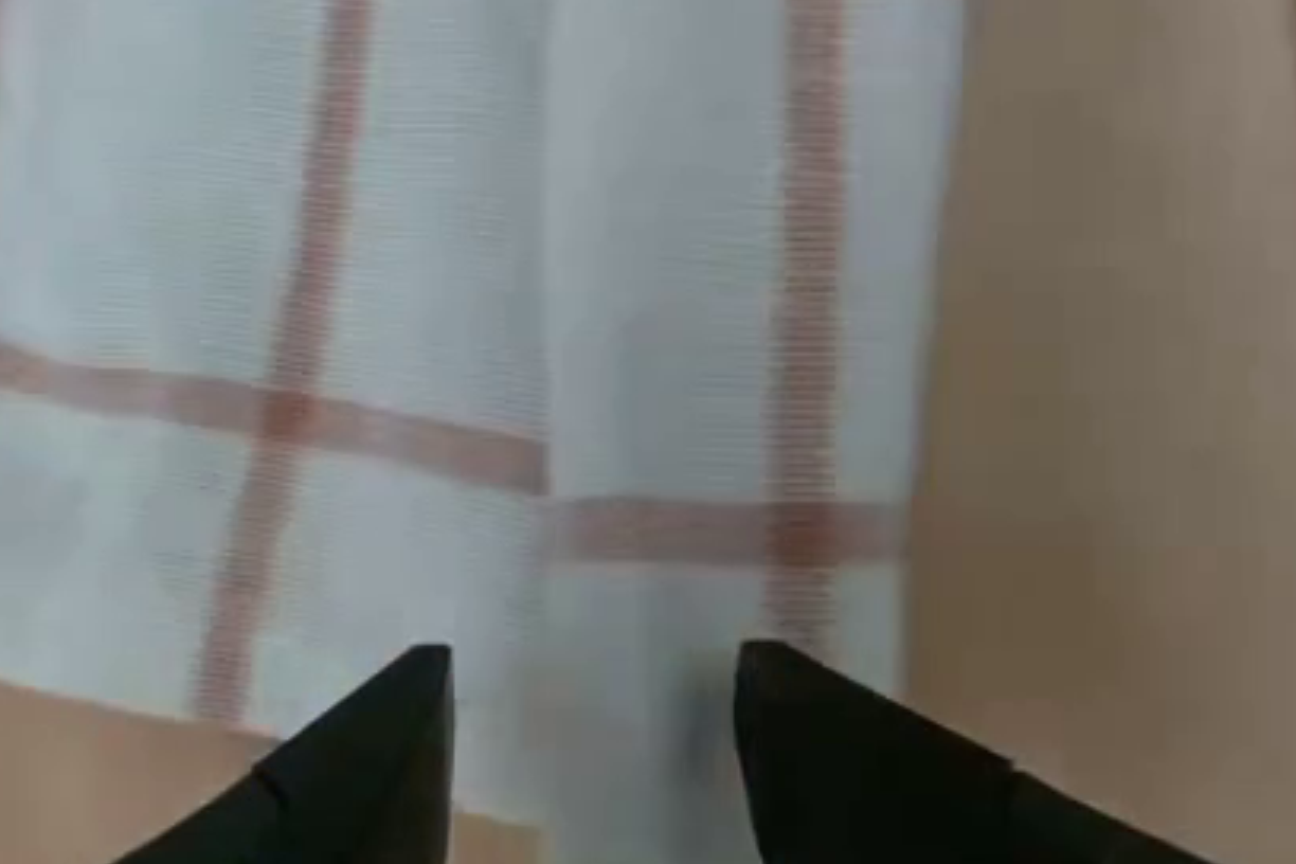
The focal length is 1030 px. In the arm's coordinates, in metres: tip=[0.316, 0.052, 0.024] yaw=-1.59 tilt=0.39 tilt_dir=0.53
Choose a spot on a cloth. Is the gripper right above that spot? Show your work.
Cloth: at (176, 319)
Spot straight below the gripper: (632, 661)
Error right in the picture: about -0.065 m
Error up in the picture: about 0.047 m
Picture right, in the arm's axes = (cos(yaw), sin(yaw)) = (cos(-1.59), sin(-1.59)) = (-0.019, -1.000)
Picture up, in the arm's axes = (-sin(yaw), cos(yaw)) = (1.000, -0.019)
Move = error right * picture right + error up * picture up = -0.065 * (-0.019, -1.000) + 0.047 * (1.000, -0.019) = (0.048, 0.064) m
Goal = tip + move = (0.316, 0.052) + (0.048, 0.064) = (0.364, 0.116) m
Length of the move = sqrt(0.048^2 + 0.064^2) = 0.080 m
Lined up (within 0.02 m)? 0.080 >= 0.02, so no
